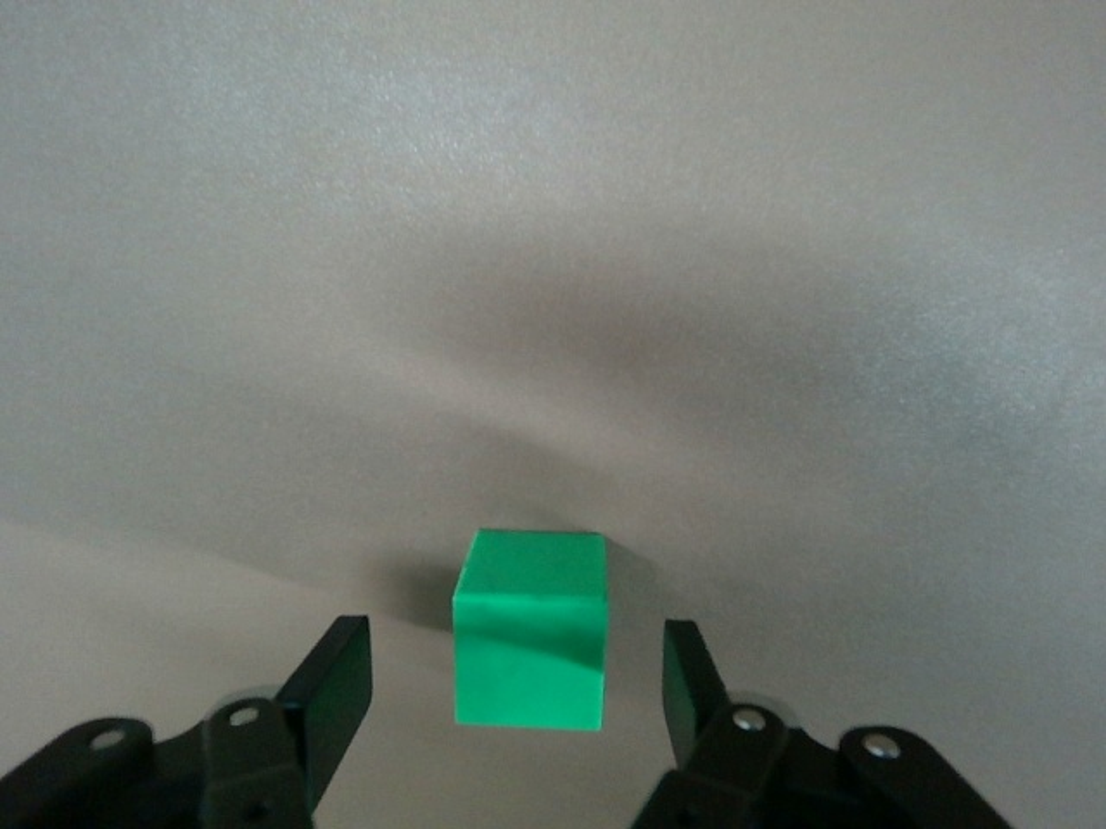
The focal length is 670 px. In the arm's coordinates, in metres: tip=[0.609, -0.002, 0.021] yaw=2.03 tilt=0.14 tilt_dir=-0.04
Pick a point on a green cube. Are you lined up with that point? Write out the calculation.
Green cube: pixel (531, 626)
Where the gripper would land: (516, 674)
Offset right in the image ≈ 0.007 m
Offset up in the image ≈ 0.025 m
Image right, in the arm's axes = (cos(yaw), sin(yaw)) = (cos(2.03), sin(2.03)) = (-0.443, 0.896)
Image up, in the arm's axes = (-sin(yaw), cos(yaw)) = (-0.896, -0.443)
Move = offset right × image right + offset up × image up = 0.007 × (-0.443, 0.896) + 0.025 × (-0.896, -0.443) = (-0.026, -0.005) m
Goal = tip + move = (0.609, -0.002) + (-0.026, -0.005) = (0.583, -0.007) m
Distance to move = √((-0.026)² + (-0.005)²) = 0.026 m
Lined up (within 0.02 m)? 0.026 ≥ 0.02, so no
